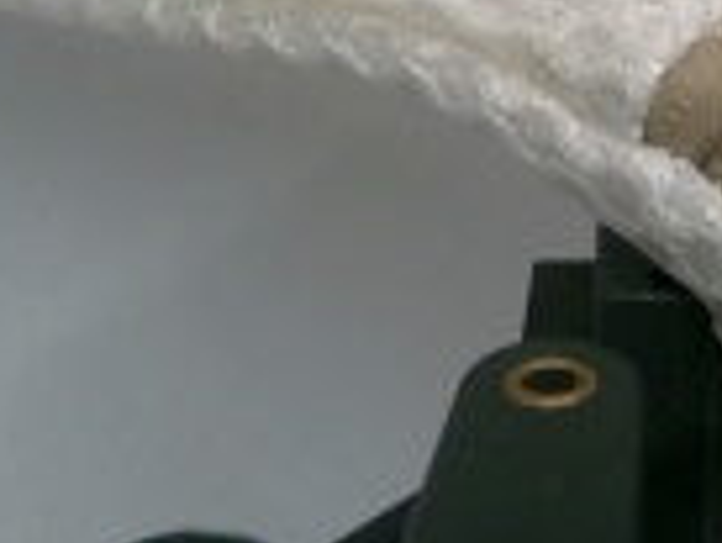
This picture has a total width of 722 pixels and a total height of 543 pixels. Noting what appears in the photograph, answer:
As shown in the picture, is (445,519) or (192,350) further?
(192,350)

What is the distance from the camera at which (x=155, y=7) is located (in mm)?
92

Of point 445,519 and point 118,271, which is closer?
point 445,519

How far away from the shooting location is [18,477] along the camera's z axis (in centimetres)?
12.5

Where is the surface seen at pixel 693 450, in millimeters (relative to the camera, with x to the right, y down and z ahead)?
(22, 12, 77)

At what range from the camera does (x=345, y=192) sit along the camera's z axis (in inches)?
5.59

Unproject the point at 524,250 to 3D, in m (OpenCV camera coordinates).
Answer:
(0.019, -0.002, 0.132)

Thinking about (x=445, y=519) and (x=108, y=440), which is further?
(x=108, y=440)

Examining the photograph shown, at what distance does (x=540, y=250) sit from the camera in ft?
0.434

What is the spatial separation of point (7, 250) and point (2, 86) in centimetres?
2.1

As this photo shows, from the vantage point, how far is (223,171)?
14.2 centimetres

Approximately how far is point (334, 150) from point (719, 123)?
72 millimetres

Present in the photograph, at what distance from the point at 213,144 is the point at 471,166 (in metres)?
0.031

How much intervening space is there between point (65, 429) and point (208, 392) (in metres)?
0.014

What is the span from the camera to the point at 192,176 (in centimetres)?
14.2

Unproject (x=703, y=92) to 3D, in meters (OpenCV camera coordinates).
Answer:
(0.024, -0.013, 0.078)

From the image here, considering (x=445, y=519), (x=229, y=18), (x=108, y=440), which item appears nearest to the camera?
(x=445, y=519)

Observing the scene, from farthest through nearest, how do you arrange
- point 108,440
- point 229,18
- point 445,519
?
point 108,440 > point 229,18 > point 445,519

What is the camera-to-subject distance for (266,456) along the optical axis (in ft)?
0.421

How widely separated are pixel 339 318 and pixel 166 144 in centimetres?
3.0

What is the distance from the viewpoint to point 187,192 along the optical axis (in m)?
0.141

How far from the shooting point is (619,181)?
0.076 metres

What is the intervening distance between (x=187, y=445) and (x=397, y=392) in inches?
0.88
